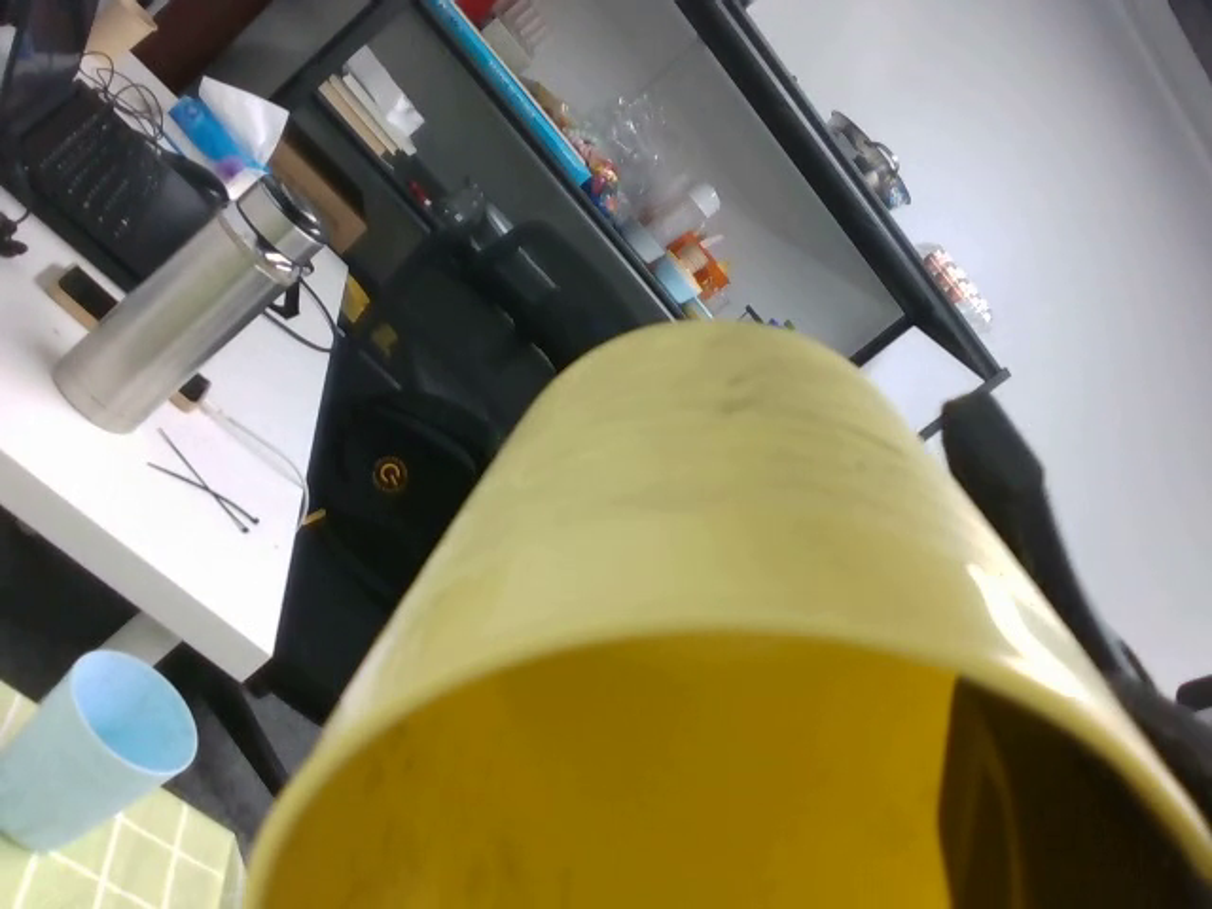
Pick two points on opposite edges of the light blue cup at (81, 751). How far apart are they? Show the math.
Physical span ≈ 7.4 cm
Opposite edges: (45, 697), (120, 808)
Span in the image = √((120 − 45)² + (808 − 697)²) = 134 px
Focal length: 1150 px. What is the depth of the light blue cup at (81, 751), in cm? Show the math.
Distance = focal length × physical span / span in the image = 1150 × 7.4 / 134 = 63.5 cm
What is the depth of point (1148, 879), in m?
0.07
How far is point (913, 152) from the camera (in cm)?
228.2
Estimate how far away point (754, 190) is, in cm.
220.1
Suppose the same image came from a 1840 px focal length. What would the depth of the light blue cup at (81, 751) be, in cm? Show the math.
Distance = focal length × physical span / span in the image = 1840 × 7.4 / 134 = 101.6 cm
